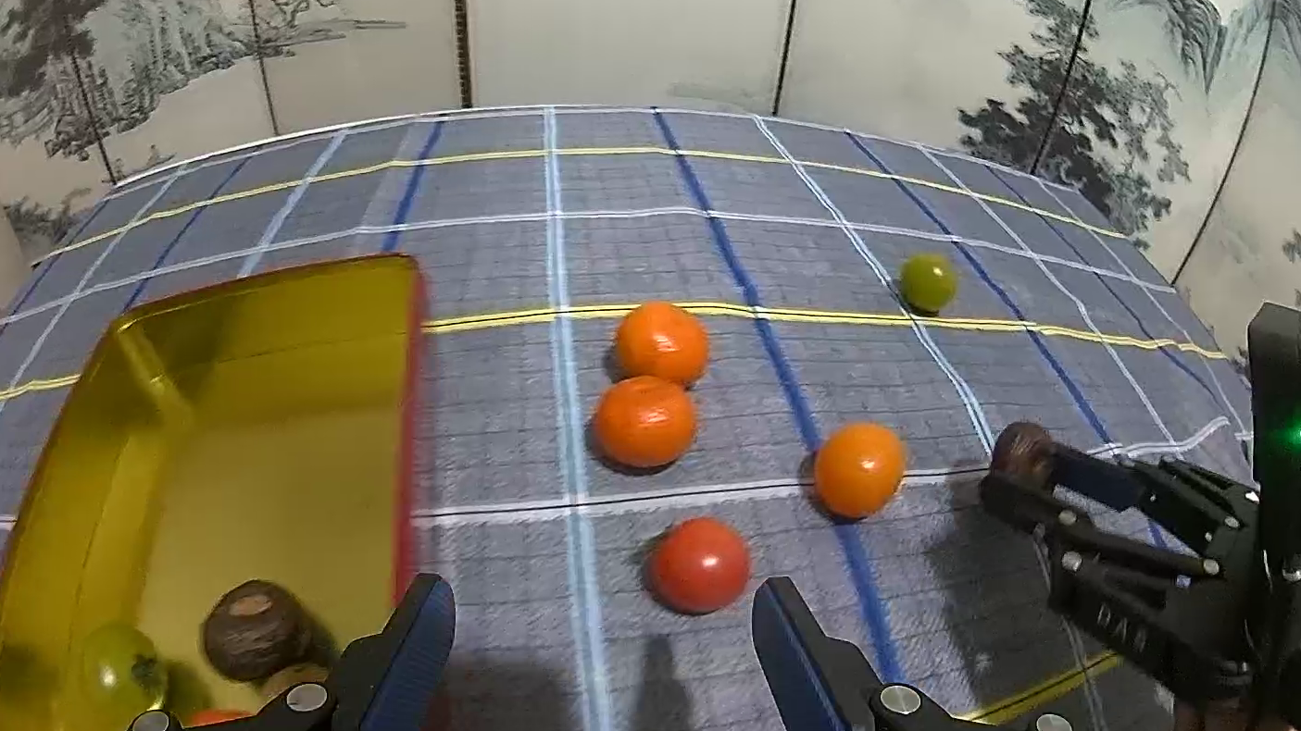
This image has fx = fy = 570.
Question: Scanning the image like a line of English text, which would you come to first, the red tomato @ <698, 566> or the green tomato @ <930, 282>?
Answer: the red tomato

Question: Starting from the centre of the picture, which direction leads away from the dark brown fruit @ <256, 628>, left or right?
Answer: right

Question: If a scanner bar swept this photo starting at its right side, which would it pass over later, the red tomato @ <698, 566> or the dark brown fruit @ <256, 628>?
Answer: the dark brown fruit

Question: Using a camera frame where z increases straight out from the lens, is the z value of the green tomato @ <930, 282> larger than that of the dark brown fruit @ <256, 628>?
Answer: yes

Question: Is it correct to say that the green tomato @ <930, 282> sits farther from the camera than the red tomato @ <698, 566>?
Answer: yes

